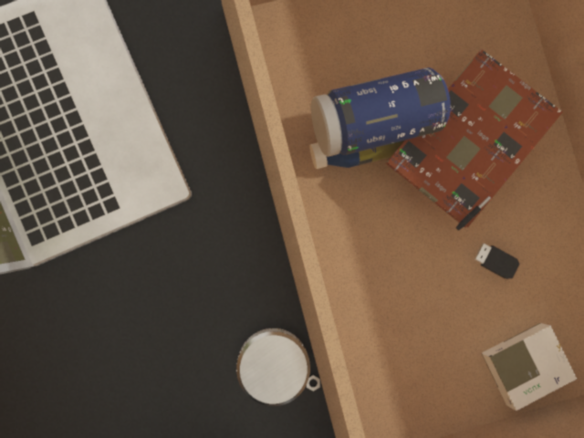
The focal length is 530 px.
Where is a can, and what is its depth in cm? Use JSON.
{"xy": [273, 367], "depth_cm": 60.6}
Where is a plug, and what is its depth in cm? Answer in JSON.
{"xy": [497, 261], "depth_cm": 65.3}
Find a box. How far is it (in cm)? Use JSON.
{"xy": [528, 366], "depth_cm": 63.0}
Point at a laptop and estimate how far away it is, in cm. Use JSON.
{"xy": [74, 133], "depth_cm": 63.4}
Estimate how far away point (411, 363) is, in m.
0.648
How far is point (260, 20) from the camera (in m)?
0.667
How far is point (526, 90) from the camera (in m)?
0.608
